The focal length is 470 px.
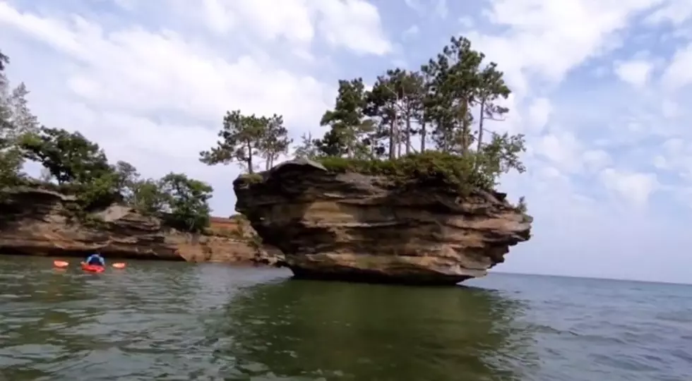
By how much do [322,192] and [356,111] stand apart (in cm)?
1407

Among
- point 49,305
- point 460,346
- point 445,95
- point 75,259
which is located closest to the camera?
point 460,346

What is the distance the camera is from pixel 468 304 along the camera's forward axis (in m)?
22.2

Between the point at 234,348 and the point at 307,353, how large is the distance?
1.59m

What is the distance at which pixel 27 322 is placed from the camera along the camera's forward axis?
11438 millimetres

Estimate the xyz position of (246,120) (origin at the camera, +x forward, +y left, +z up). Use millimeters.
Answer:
(48406, 10312, 7251)

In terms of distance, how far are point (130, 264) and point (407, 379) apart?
39.7 metres

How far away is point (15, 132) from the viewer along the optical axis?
4416cm

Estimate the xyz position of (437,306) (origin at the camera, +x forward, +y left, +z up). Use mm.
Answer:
(20453, -3987, -5065)

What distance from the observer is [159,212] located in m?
55.3

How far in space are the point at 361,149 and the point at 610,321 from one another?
969 inches

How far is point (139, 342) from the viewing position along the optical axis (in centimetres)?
1016

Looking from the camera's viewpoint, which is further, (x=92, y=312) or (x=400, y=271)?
(x=400, y=271)

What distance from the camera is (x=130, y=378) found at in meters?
7.50

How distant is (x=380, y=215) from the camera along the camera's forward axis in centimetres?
3106

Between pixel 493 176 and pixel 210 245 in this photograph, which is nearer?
pixel 493 176

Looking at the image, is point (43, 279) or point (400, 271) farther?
point (400, 271)

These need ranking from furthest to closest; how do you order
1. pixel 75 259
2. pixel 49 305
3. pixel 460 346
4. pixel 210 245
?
pixel 210 245 → pixel 75 259 → pixel 49 305 → pixel 460 346

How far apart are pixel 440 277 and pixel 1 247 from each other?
139 ft

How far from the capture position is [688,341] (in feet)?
54.7

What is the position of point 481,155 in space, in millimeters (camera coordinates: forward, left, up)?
(32594, -9397, 2429)

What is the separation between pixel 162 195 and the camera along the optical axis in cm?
5938

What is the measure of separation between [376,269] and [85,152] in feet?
134
